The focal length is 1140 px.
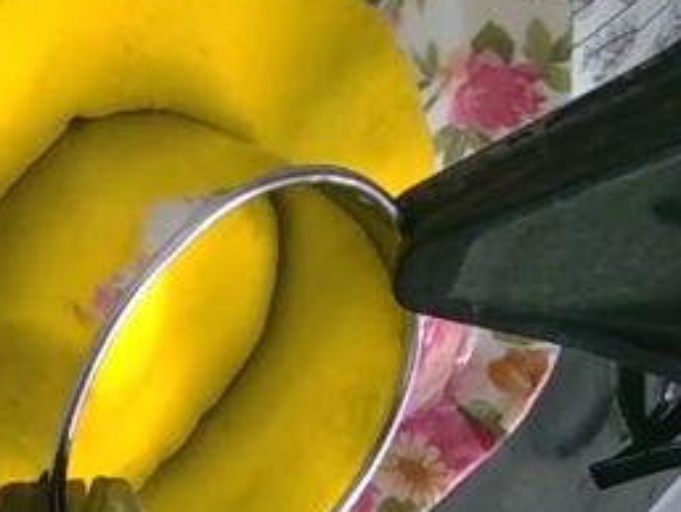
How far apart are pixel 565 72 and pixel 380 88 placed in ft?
0.237

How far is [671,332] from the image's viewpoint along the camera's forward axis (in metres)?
0.169

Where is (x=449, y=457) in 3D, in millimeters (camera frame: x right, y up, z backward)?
(23, -45, -261)

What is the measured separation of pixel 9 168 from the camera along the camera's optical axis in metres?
0.142

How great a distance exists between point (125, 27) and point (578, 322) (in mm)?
74

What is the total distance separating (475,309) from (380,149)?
3.8 cm

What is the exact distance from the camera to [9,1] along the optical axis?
133 millimetres

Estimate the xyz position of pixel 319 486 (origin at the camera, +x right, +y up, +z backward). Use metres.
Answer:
(-0.004, -0.035, -0.176)

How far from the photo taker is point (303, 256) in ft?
0.578

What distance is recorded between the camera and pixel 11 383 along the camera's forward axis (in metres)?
0.142

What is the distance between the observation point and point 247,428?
0.582ft

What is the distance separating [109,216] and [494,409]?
0.142 metres

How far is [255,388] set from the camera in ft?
0.586

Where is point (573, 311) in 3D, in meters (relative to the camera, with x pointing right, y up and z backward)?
(0.031, -0.008, -0.167)

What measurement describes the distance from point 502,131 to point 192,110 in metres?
0.093

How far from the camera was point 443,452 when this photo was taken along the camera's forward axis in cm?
26.1

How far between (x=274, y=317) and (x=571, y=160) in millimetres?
50

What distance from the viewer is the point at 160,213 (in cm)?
14.7
